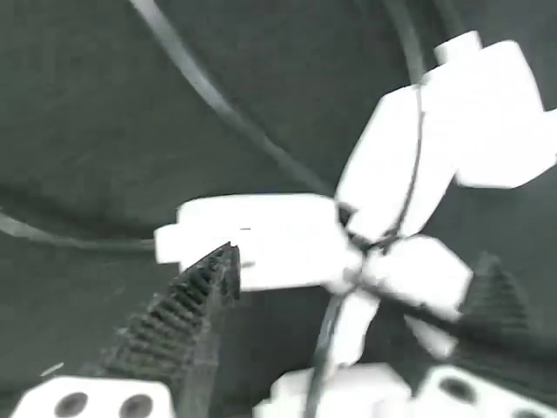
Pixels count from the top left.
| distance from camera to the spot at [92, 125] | 12.7 cm. |
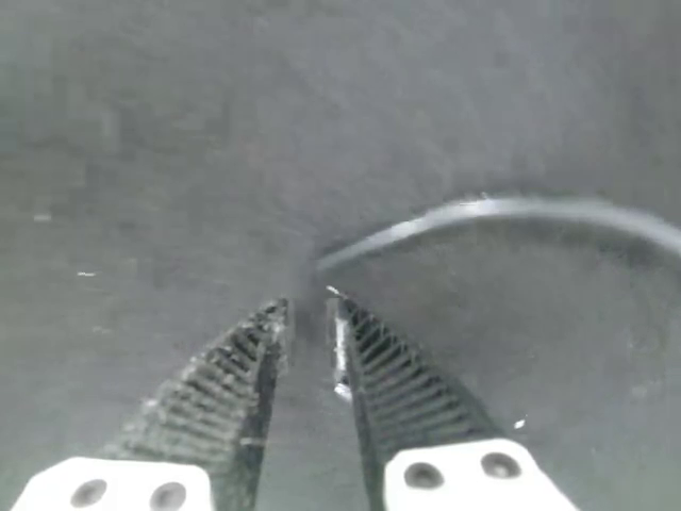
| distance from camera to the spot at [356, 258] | 12.5 cm. |
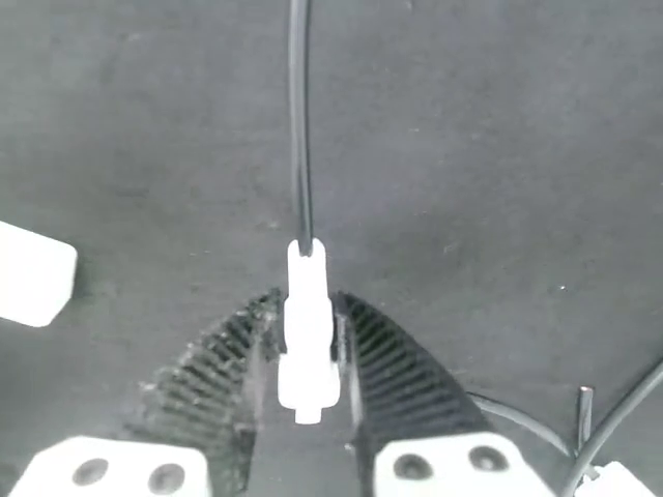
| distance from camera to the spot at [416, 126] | 15.6 cm. |
